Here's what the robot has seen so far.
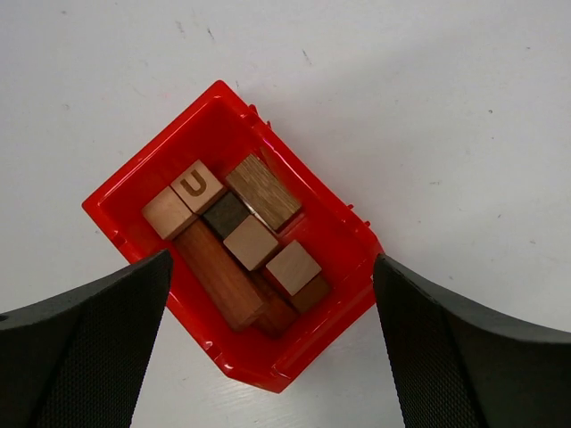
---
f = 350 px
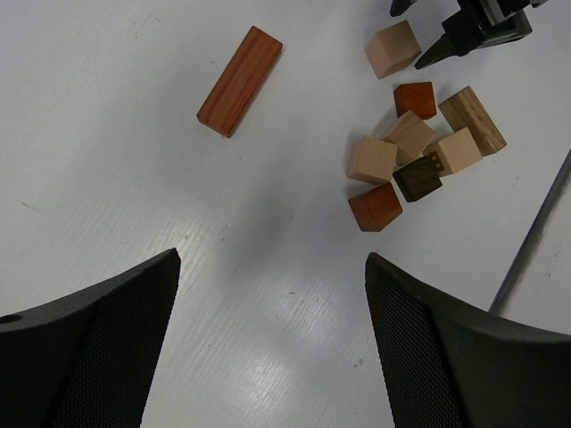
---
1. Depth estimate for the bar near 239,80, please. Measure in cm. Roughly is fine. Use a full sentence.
The depth at the bar near 239,80 is 28 centimeters.
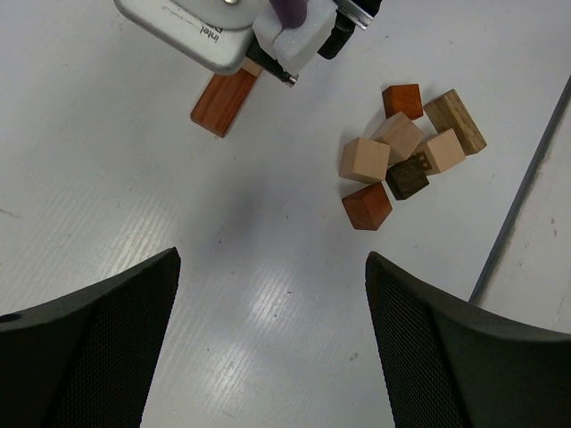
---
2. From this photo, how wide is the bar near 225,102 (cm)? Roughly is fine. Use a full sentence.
To fit around the bar near 225,102, the fingers should spread 3 centimeters.
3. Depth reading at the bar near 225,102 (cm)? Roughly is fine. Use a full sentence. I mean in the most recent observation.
The depth at the bar near 225,102 is 27 centimeters.
